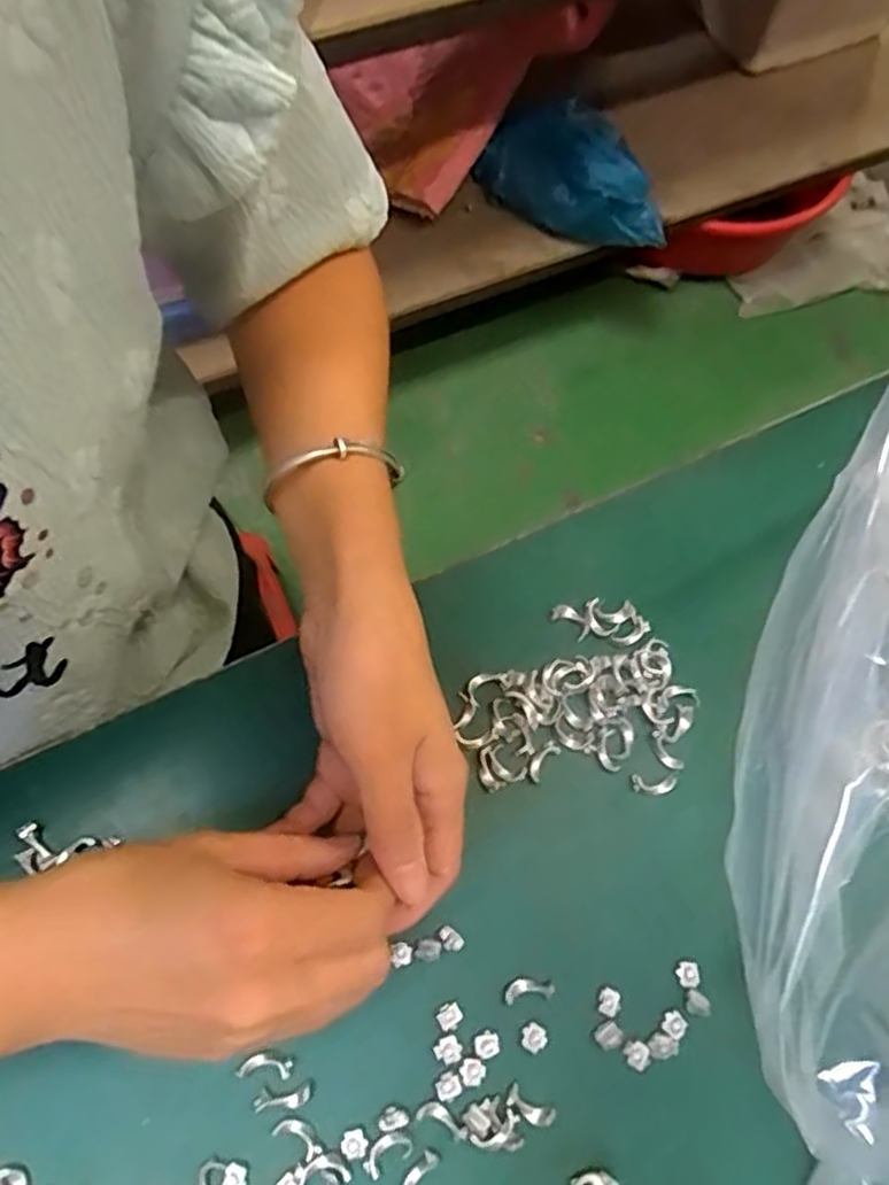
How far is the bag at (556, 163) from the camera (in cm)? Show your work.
Edge pixels: (489, 139), (665, 243)
True span ≈ 28.8 cm
Span in the image = √((665 − 489)² + (243 − 139)²) = 204 px
Focal length ≈ 750 px
Distance = focal length × true span / span in the image = 750 × 28.8 / 204 = 105.9 cm
